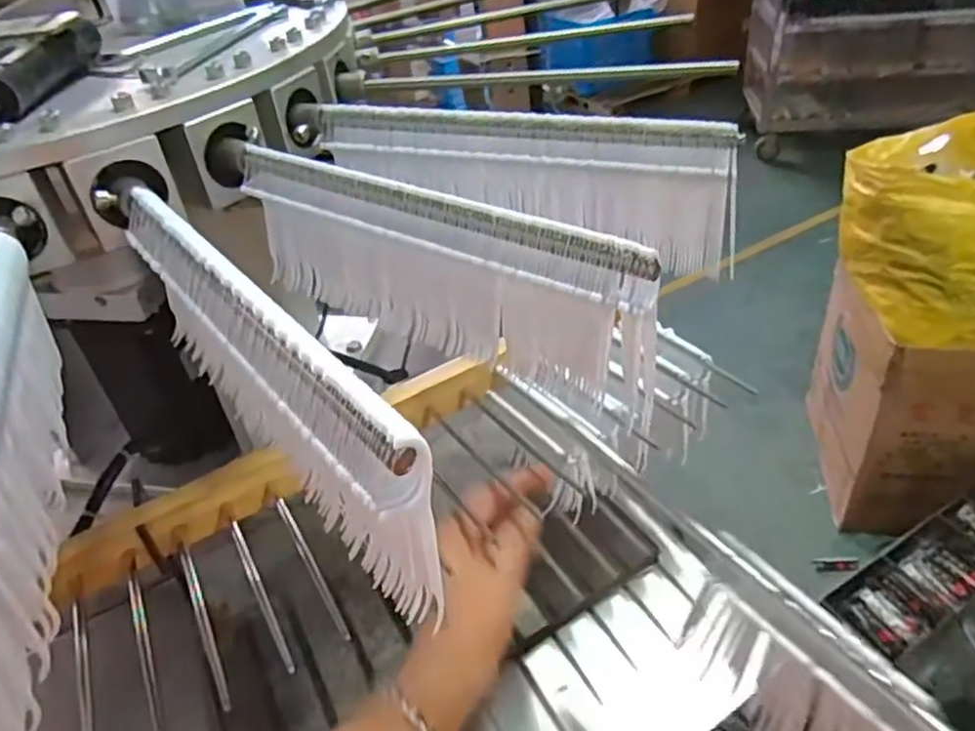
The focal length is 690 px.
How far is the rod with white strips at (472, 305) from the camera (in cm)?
29.4
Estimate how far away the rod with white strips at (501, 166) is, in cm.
34.9
